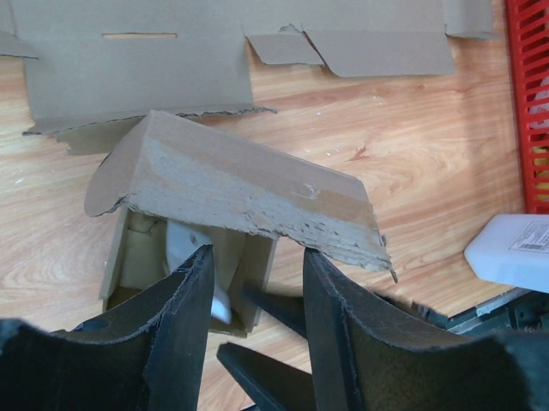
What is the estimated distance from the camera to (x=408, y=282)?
15.89 inches

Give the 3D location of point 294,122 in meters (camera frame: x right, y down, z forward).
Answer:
(0.019, -0.079, 0.354)

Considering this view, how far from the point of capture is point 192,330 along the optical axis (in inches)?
3.85

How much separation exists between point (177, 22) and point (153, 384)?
316 millimetres

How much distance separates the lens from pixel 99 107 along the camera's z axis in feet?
0.945

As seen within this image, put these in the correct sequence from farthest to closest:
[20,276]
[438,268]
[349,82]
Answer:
[438,268], [349,82], [20,276]

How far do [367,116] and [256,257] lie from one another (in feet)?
0.645

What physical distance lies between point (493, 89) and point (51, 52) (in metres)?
0.469

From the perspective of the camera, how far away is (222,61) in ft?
1.070

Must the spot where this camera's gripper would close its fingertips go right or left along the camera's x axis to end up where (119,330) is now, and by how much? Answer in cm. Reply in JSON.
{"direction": "left", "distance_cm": 2.2}

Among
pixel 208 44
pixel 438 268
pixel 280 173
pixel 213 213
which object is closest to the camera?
pixel 213 213

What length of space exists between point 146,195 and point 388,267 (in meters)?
0.098

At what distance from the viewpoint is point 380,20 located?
1.272 ft

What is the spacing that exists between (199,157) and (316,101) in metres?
0.247

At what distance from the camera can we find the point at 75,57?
282 mm

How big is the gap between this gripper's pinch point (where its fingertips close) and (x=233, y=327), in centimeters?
14.9

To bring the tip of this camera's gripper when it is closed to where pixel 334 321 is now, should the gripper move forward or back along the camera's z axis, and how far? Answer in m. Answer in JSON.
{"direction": "back", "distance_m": 0.064}

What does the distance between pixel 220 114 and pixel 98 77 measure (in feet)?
0.327

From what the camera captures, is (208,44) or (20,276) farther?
(208,44)

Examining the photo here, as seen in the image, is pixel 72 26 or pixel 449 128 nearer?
pixel 72 26

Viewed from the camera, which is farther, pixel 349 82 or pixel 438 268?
pixel 438 268

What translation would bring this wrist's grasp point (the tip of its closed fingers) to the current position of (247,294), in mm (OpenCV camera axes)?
(-8, 28, 46)

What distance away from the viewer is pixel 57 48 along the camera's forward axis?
0.910 ft

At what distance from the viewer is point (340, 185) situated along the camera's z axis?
17.3 centimetres

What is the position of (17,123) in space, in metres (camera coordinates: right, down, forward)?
(-0.193, -0.061, 0.269)

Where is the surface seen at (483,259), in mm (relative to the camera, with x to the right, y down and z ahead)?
(228, 59, 411)

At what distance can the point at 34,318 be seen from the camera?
10.71 inches
